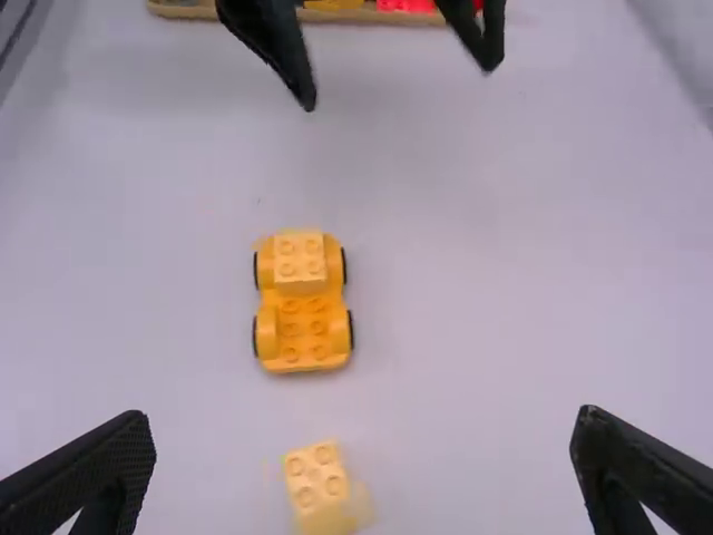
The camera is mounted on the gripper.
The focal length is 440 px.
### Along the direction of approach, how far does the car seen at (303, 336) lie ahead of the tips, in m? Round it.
0.15 m.

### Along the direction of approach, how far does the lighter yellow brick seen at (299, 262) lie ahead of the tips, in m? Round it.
0.18 m.

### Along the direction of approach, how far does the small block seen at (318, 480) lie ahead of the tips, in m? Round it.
0.09 m.

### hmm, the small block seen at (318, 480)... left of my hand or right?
Left.

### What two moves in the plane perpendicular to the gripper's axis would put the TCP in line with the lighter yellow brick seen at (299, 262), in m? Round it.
0.04 m left, 0.04 m down.

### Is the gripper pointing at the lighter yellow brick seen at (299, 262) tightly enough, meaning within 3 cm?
No.

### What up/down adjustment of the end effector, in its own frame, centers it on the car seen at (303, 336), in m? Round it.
0.08 m down.

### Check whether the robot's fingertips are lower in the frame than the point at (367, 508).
No.

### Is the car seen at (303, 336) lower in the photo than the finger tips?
No.

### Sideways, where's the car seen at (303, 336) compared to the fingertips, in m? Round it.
0.03 m left.

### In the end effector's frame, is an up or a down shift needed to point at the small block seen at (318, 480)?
Down.

